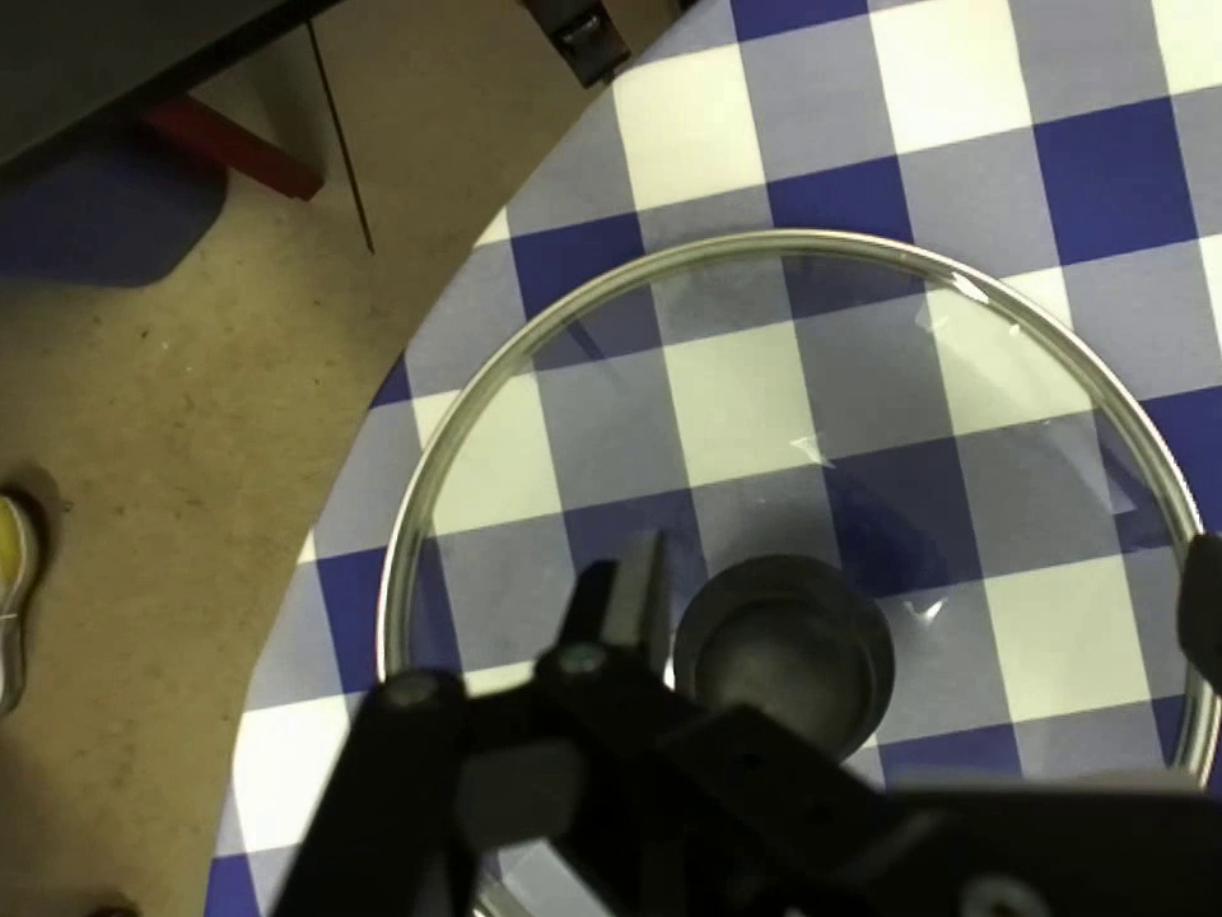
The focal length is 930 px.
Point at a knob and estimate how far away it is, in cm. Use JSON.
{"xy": [791, 636], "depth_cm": 23.5}
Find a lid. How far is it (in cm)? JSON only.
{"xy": [745, 395], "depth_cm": 28.6}
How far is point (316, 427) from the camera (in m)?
1.02
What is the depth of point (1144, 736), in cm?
27.9
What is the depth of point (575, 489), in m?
0.29
